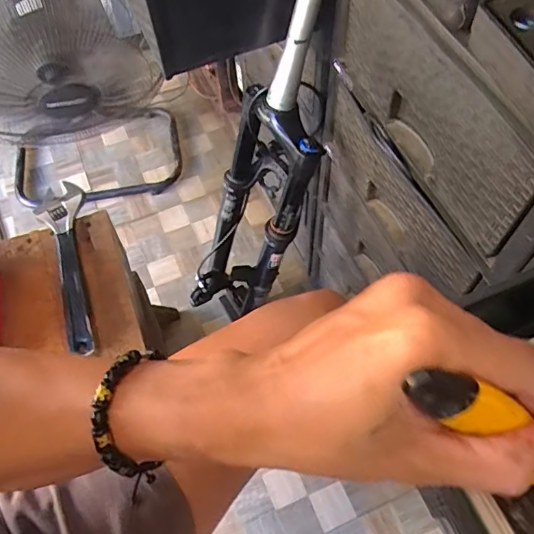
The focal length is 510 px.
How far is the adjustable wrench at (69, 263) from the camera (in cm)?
71.5
